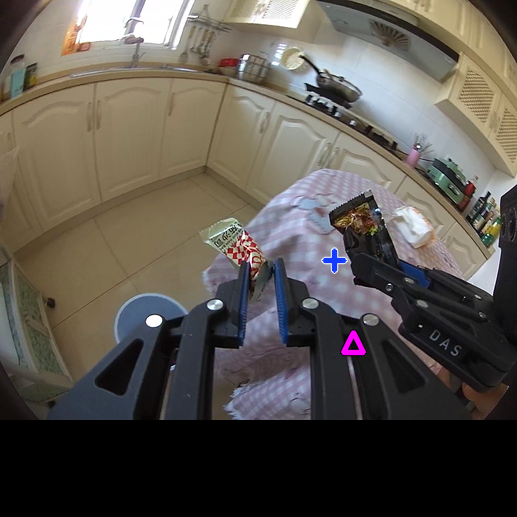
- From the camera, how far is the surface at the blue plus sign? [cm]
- 21.4 cm
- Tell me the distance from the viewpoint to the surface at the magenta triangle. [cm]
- 6.3 cm
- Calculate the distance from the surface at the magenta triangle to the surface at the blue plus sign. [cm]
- 15.8 cm
